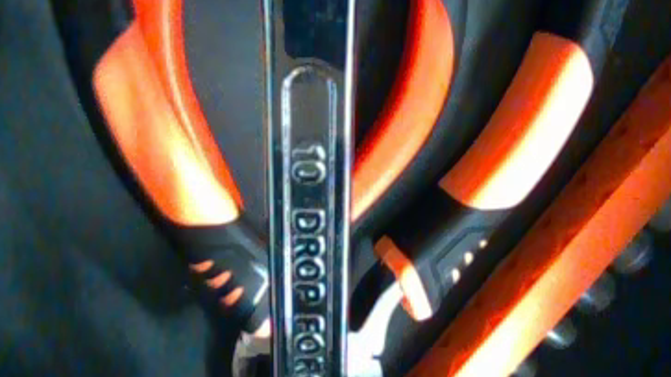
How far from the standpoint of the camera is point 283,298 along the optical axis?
77 mm

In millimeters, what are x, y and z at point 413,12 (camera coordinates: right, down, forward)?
(16, -36, 124)

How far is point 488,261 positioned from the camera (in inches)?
5.71

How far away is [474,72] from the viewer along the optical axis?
0.444 feet

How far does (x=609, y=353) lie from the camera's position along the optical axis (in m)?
0.156

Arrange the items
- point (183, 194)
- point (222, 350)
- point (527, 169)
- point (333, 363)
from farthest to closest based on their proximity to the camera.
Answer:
1. point (222, 350)
2. point (527, 169)
3. point (183, 194)
4. point (333, 363)

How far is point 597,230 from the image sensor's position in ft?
0.432

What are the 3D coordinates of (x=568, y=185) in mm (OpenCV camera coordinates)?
(53, -1, 140)

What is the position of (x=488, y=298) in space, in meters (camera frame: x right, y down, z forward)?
(0.036, 0.026, 0.142)

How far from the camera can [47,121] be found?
13.3 cm

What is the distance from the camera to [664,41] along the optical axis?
0.449 feet

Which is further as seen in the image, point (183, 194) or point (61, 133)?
point (61, 133)

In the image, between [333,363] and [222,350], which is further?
[222,350]

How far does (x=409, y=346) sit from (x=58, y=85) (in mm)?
103

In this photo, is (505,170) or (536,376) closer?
(505,170)

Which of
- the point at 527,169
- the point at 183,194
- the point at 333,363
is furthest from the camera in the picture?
the point at 527,169

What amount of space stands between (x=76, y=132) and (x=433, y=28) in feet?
0.266

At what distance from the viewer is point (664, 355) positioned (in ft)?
0.503

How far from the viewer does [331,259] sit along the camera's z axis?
76mm

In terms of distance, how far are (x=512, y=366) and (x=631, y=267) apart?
1.40 inches

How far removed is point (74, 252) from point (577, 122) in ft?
0.398

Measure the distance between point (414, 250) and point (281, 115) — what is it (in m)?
0.069

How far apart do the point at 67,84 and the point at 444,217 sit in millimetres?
87
